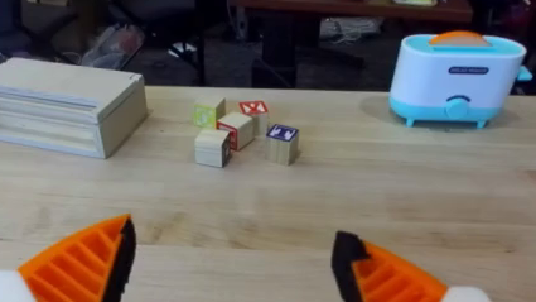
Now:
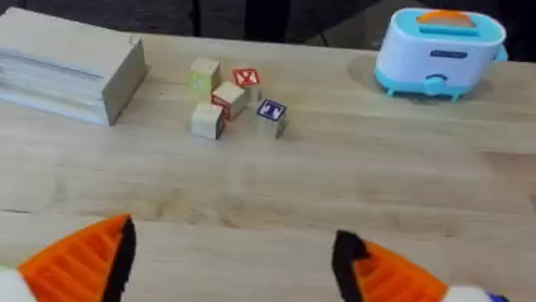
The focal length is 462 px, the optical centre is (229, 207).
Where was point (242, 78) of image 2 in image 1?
[249, 109]
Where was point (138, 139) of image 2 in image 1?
[135, 169]
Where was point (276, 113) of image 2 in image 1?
[288, 135]
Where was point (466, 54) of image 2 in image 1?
[486, 70]
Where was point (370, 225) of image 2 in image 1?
[411, 243]
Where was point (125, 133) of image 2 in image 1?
[122, 164]
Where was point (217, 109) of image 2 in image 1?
[223, 133]
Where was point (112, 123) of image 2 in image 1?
[108, 156]
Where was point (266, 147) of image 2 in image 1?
[278, 172]
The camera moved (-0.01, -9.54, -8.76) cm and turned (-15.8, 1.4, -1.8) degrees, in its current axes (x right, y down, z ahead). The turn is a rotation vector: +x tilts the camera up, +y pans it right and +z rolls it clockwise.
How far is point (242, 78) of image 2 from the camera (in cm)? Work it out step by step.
In image 1: (249, 109)
Lens distortion: small
Without the rotation = (249, 109) rotated by (15.8, -1.4, 1.8) degrees = (245, -36)
Disparity in y = -36 - 78 = -114 px
Pixels from centre = -36 - 207 = -243 px
Depth = (focal length * move down - pixels from centre * move ahead) / disparity = (462 * (-9.54) - (-243) * (-8.76)) / (-114) = (-4407.48 - 2128.68) / (-114) = -6536.16 / (-114) = 57.3 cm
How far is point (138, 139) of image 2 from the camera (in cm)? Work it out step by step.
In image 1: (135, 169)
Lens distortion: small
Without the rotation = (135, 169) rotated by (15.8, -1.4, 1.8) degrees = (120, 30)
Disparity in y = 30 - 139 = -109 px
Pixels from centre = 30 - 207 = -177 px
Depth = (focal length * move down - pixels from centre * move ahead) / disparity = (462 * (-9.54) - (-177) * (-8.76)) / (-109) = (-4407.48 - 1550.52) / (-109) = -5958 / (-109) = 54.7 cm
